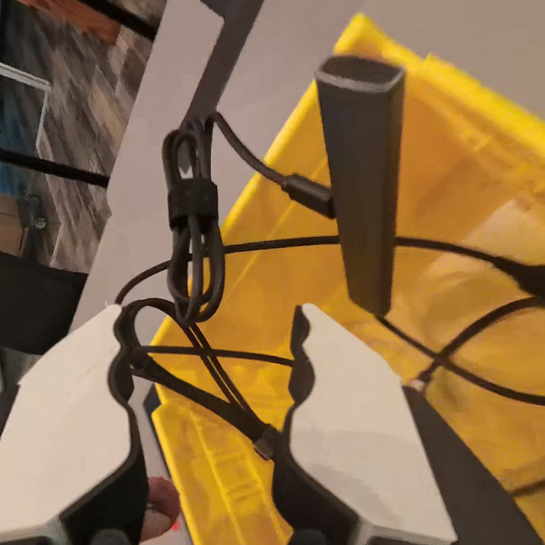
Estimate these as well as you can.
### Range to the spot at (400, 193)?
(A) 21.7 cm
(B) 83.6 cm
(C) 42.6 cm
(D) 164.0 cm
(A) 21.7 cm

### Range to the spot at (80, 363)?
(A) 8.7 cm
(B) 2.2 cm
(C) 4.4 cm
(A) 8.7 cm

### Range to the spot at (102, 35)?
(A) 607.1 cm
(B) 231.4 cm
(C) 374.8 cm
(B) 231.4 cm

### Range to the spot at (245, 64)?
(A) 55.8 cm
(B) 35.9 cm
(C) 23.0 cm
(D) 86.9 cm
(B) 35.9 cm

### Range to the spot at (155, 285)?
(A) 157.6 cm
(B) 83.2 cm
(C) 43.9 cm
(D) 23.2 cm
(C) 43.9 cm

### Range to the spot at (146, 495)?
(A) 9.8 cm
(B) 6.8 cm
(B) 6.8 cm

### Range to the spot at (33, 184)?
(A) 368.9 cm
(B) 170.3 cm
(A) 368.9 cm

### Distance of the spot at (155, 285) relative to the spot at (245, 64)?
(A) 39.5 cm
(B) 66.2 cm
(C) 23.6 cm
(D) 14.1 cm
(C) 23.6 cm

